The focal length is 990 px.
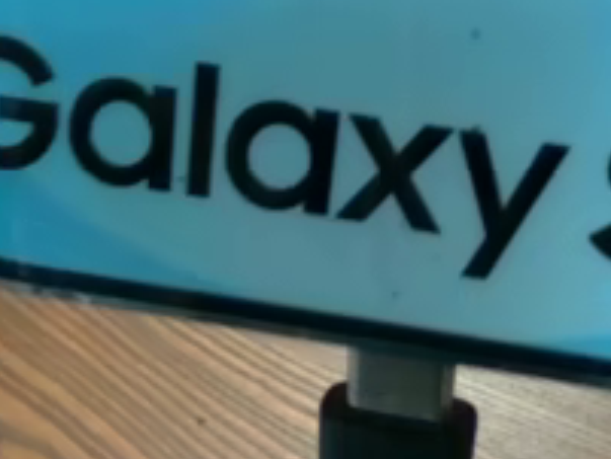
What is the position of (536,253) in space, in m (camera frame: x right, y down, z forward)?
(0.016, 0.002, 0.068)

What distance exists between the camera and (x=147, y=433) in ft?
1.666

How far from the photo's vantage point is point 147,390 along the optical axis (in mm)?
518

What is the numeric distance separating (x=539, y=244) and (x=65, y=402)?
0.512m

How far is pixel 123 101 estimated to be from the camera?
0.232 ft

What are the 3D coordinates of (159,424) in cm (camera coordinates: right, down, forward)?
(-7.4, 10.0, 50.6)

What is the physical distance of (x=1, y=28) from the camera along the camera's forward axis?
71 millimetres

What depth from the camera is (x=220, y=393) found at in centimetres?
49.0

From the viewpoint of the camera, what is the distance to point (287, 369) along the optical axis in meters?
0.472

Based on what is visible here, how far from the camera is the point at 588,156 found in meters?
0.066

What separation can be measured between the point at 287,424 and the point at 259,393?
0.077ft

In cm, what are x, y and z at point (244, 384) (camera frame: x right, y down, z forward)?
(-2.9, 7.7, 48.3)

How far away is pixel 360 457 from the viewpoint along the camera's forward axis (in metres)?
0.084

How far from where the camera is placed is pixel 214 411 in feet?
1.602
